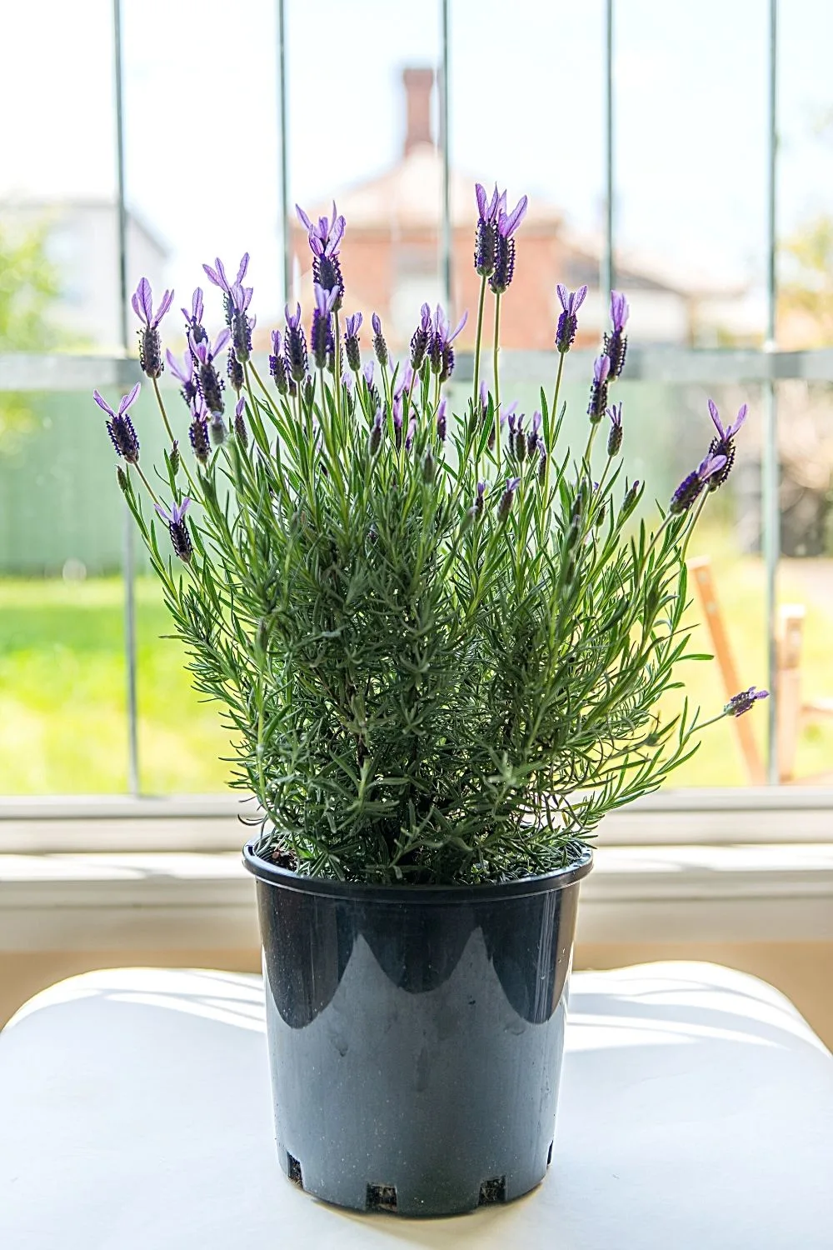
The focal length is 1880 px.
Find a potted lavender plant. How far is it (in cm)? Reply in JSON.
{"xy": [417, 704], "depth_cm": 107.3}
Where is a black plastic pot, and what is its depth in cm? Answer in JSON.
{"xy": [416, 1034], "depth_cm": 109.0}
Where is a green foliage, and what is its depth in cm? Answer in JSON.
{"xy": [426, 635], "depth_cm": 106.5}
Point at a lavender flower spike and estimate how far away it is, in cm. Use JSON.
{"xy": [325, 250], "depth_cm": 104.4}
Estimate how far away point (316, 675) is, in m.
1.077
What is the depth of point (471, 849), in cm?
108.1
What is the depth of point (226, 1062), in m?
1.385
